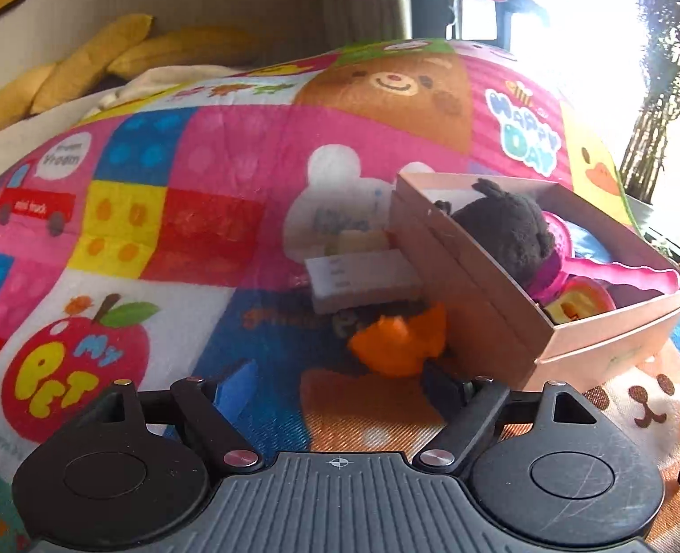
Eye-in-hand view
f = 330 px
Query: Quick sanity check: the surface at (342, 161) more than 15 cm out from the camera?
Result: yes
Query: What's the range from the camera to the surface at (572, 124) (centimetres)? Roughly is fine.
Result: It's 40 cm away.
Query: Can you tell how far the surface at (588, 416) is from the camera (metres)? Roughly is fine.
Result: I'd say 0.07 m.
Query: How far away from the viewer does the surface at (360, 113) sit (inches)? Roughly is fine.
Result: About 12 in.
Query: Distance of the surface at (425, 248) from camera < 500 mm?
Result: yes
